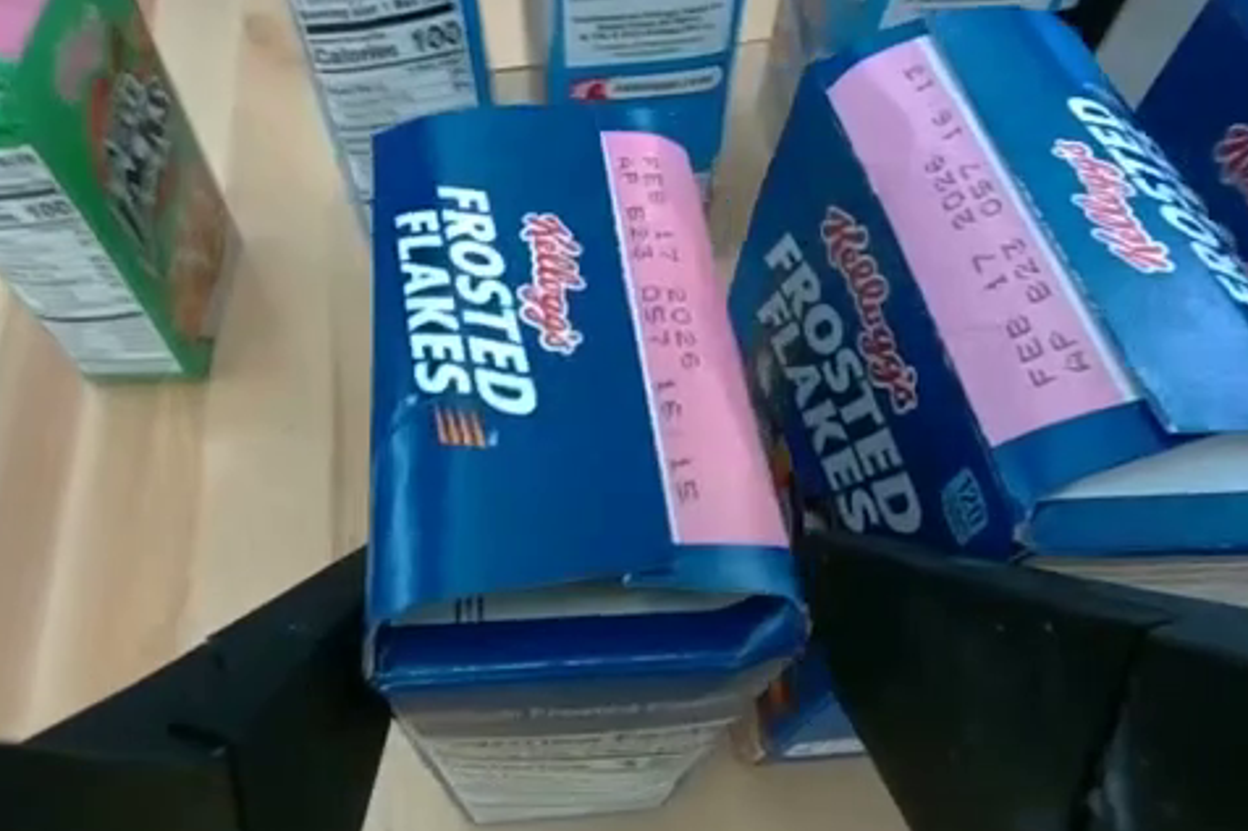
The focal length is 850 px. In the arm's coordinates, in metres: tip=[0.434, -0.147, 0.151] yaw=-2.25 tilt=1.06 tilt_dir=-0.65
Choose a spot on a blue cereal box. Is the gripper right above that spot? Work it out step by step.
Blue cereal box: at (567, 391)
Going straight down, the gripper lands at: (602, 574)
Offset right in the picture ≈ -0.004 m
Offset up in the picture ≈ -0.002 m
Picture right, in the arm's axes = (cos(yaw), sin(yaw)) = (cos(-2.25), sin(-2.25)) = (-0.628, -0.778)
Picture up, in the arm's axes = (-sin(yaw), cos(yaw)) = (0.778, -0.628)
Move = offset right × picture right + offset up × picture up = -0.004 × (-0.628, -0.778) + (-0.002) × (0.778, -0.628) = (0.001, 0.004) m
New position = tip + move = (0.434, -0.147) + (0.001, 0.004) = (0.435, -0.143) m
Distance to move = √(0.001² + 0.004²) = 0.004 m
Lined up (within 0.02 m)? 0.004 < 0.02, so yes
